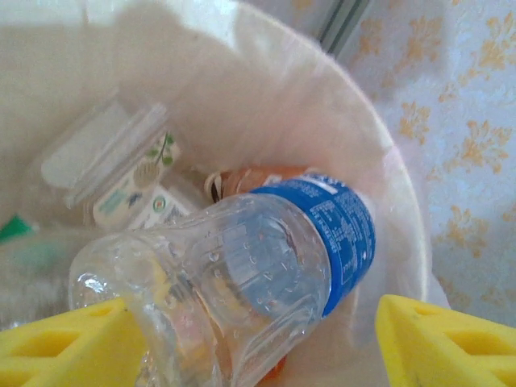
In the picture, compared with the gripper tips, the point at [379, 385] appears lower.
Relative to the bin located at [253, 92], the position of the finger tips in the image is lower.
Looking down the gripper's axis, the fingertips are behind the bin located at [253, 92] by 17.1 centimetres.
